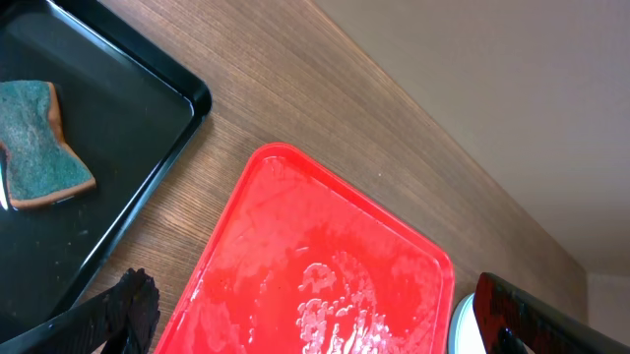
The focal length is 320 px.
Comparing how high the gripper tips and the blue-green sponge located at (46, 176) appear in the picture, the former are lower.
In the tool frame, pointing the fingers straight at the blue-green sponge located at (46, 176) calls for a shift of 203 mm to the left and 32 mm down.
